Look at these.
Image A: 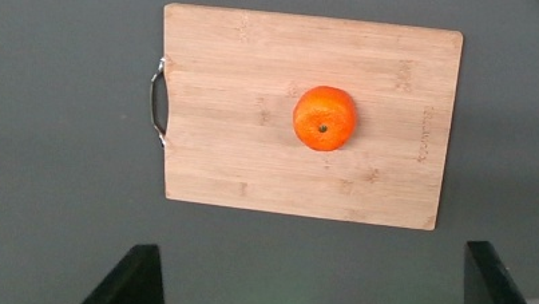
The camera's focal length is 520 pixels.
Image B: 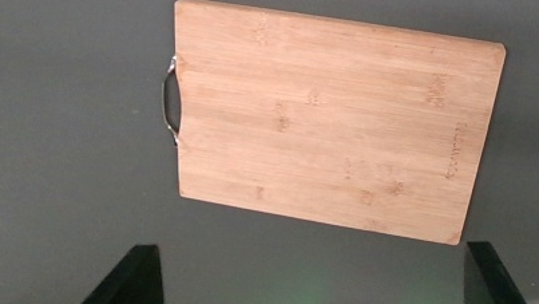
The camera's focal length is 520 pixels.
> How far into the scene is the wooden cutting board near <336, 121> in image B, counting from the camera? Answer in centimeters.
The distance from the camera to the wooden cutting board near <336, 121> in image B is 54.8 cm.
